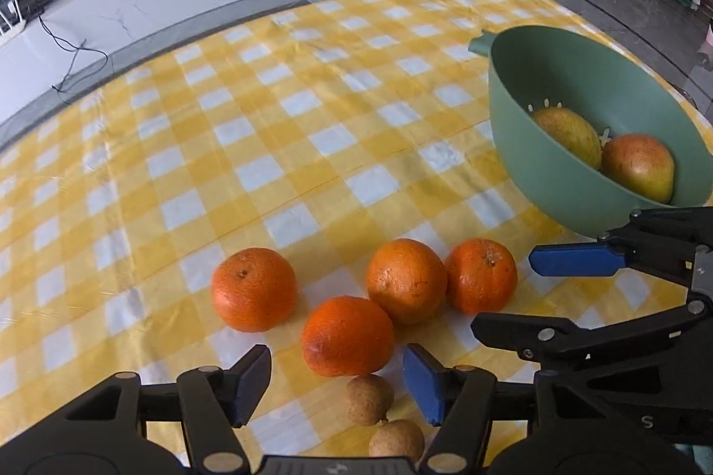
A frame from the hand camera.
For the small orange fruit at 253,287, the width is 4.6 centimeters.
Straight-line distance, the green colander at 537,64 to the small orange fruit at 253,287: 29.6 centimeters.
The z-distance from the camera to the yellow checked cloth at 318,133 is 29.0 centimeters.
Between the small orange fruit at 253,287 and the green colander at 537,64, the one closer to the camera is the small orange fruit.
